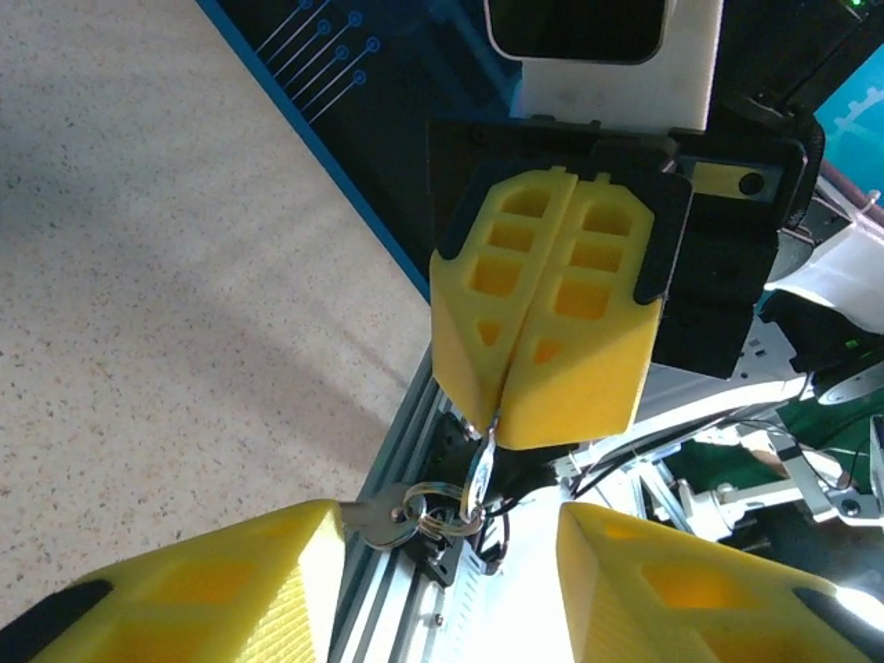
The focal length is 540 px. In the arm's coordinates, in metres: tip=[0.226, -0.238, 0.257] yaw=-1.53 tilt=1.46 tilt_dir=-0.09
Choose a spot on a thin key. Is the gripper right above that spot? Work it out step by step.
Thin key: at (384, 521)
Where the gripper would land: below the picture
Error right in the picture ≈ 0.202 m
Error up in the picture ≈ 0.204 m
Picture right, in the arm's axes = (cos(yaw), sin(yaw)) = (cos(-1.53), sin(-1.53)) = (0.041, -0.999)
Picture up, in the arm's axes = (-sin(yaw), cos(yaw)) = (0.999, 0.041)
Move = error right × picture right + error up × picture up = 0.202 × (0.041, -0.999) + 0.204 × (0.999, 0.041) = (0.212, -0.193) m
Target = tip + move = (0.226, -0.238) + (0.212, -0.193) = (0.438, -0.431) m
Distance to move = √(0.212² + (-0.193)²) = 0.287 m
Lined up (within 0.02 m)? 0.287 ≥ 0.02, so no
